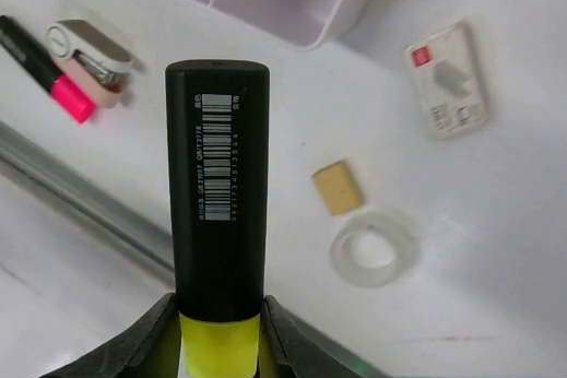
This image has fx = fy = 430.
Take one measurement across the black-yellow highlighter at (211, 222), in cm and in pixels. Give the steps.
Physical span ≈ 2.5 cm
Edge pixels: (172, 222), (266, 222)
Span in the image = 266 − 172 = 94 px
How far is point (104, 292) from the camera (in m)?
0.47
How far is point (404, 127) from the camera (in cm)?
26.3
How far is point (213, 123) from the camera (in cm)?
10.0
